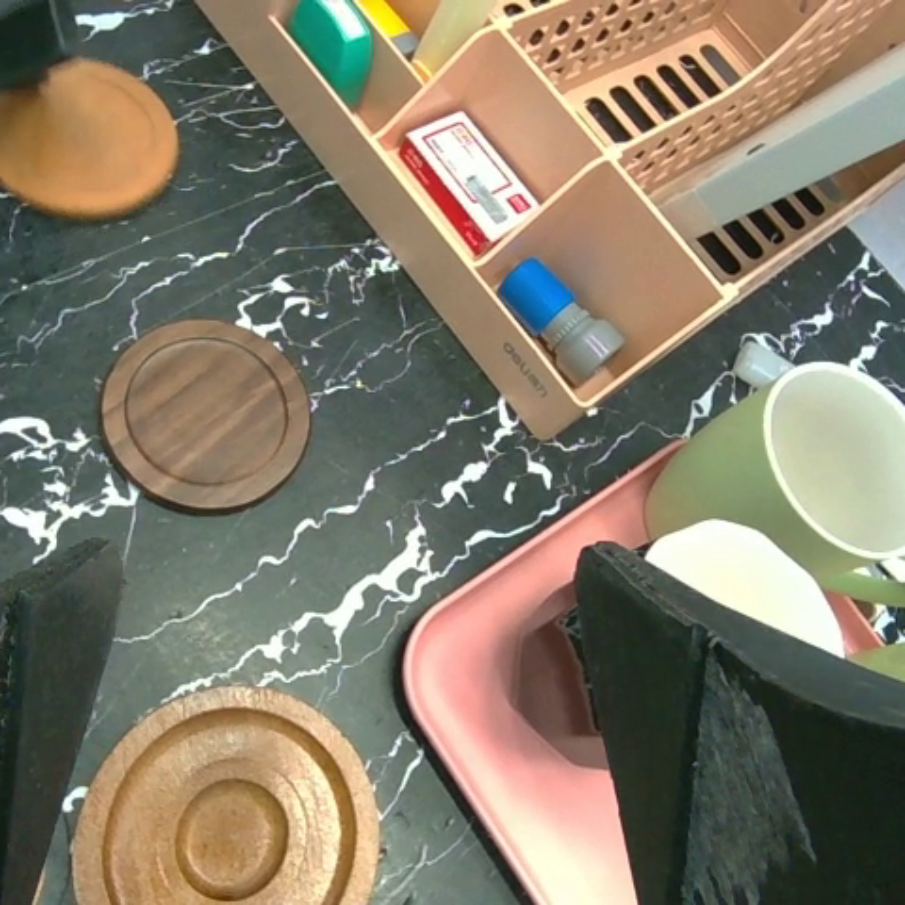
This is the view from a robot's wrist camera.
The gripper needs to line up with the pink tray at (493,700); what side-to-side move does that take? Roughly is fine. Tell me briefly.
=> That's 5 centimeters to the right.
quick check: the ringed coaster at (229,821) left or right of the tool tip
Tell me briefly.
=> Left, I think.
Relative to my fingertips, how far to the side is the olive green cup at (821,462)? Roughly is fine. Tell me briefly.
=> Should be 19 centimeters to the right.
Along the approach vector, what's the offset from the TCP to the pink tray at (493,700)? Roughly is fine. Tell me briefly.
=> Around 6 centimeters to go.
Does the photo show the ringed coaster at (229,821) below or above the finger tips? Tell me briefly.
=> In the photo, the ringed coaster at (229,821) is below the finger tips.
